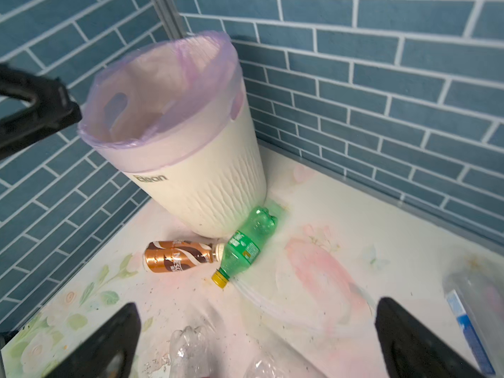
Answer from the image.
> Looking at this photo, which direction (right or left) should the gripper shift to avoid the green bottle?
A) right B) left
A
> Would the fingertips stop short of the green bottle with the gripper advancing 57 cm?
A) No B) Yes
A
